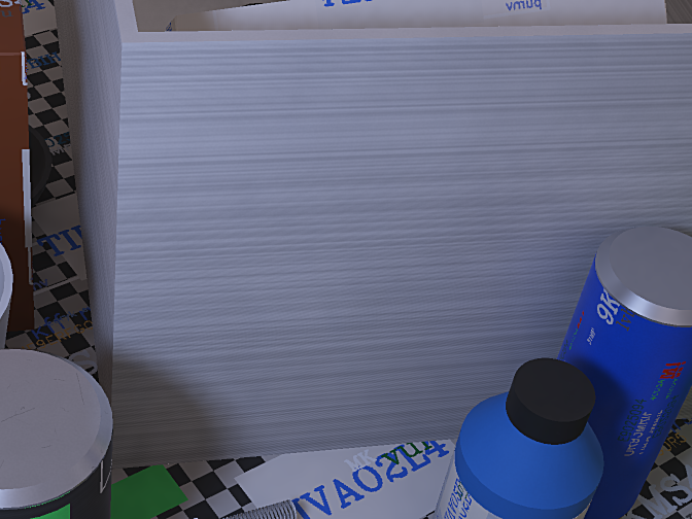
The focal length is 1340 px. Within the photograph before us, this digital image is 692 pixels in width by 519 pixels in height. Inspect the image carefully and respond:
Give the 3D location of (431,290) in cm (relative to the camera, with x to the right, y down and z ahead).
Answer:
(3.4, 1.2, 53.4)

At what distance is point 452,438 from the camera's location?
60.8 cm

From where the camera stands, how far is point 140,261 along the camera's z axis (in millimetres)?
487

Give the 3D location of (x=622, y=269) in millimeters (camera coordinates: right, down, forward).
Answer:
(103, 4, 505)

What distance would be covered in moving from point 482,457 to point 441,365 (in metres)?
0.08

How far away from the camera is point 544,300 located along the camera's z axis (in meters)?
0.55

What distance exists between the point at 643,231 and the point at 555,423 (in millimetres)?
93

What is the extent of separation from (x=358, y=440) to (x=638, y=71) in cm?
21.2

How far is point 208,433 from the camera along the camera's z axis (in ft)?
1.86

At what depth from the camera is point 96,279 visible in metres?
0.58

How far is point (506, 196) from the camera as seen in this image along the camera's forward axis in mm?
505

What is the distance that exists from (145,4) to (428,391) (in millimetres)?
356

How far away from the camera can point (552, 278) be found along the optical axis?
544 millimetres

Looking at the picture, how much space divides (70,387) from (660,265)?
0.22 metres

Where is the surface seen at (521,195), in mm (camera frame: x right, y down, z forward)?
(66, -24, 506)

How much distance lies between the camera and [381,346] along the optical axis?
55.1 cm

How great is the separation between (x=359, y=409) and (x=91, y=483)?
0.17 m

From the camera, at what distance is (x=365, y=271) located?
1.696 ft
